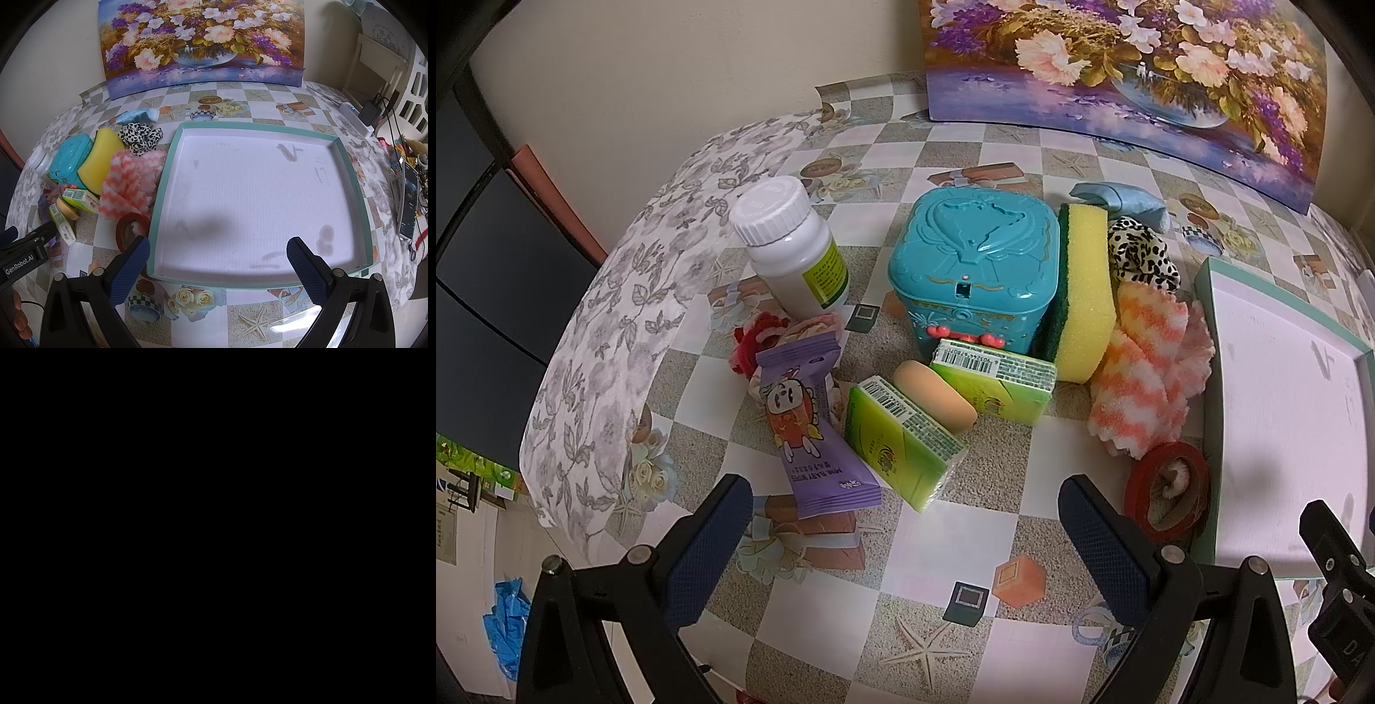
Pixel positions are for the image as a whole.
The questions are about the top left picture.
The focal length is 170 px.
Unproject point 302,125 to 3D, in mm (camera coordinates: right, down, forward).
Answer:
(176, -129, 289)

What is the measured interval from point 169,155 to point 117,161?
0.243 feet

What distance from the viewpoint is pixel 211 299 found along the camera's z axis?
0.158 metres

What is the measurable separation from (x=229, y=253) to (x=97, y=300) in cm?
15.7

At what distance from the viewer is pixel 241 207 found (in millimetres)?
209

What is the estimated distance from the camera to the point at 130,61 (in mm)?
312

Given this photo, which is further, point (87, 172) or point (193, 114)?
point (193, 114)

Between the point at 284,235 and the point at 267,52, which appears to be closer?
the point at 284,235

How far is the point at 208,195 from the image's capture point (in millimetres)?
219

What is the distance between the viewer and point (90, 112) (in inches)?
14.81

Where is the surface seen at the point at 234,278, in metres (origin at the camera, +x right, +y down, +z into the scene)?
(0.020, 0.103, 0.168)

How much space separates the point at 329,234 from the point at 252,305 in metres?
0.139

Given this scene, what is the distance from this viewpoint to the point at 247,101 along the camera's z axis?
0.325m

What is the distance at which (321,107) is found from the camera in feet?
1.069

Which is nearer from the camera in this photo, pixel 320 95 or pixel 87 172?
pixel 87 172

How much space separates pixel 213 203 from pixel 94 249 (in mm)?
197

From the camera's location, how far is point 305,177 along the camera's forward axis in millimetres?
227
